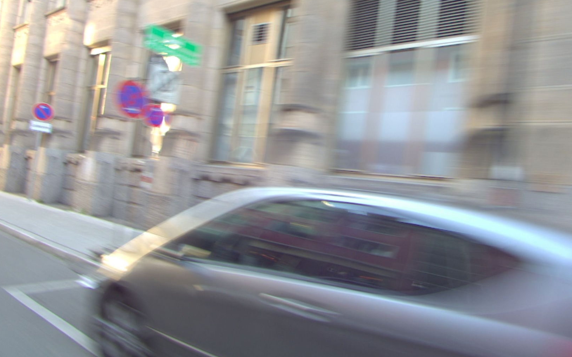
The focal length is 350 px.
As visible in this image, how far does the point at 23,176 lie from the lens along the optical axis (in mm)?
14048

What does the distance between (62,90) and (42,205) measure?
3.92 meters

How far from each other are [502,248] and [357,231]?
0.70m

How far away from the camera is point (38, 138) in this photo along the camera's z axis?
566 inches

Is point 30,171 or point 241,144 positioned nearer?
point 241,144

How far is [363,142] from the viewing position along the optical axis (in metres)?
6.37

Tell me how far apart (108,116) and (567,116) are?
10477 millimetres

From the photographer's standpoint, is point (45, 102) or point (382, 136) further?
point (45, 102)

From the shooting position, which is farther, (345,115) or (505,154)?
(345,115)

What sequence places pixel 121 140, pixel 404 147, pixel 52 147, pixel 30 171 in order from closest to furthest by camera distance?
pixel 404 147 → pixel 121 140 → pixel 52 147 → pixel 30 171

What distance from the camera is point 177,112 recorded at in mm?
8267

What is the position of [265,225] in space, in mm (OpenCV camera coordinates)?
(-169, 377, 2893)

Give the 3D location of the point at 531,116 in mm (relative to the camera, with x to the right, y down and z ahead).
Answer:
(2963, -715, 4173)

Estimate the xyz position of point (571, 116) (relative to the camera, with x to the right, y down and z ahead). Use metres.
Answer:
(3.27, -0.69, 3.96)

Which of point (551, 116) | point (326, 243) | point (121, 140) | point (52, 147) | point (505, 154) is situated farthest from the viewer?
point (52, 147)

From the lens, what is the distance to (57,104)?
12200 millimetres

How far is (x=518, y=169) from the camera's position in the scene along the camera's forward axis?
416 cm

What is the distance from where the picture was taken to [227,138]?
28.7 feet

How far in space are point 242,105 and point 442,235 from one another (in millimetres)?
7117

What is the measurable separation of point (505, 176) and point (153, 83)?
547 centimetres

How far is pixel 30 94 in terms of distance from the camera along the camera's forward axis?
560 inches

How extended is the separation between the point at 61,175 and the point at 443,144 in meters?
12.1

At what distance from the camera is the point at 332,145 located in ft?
21.7
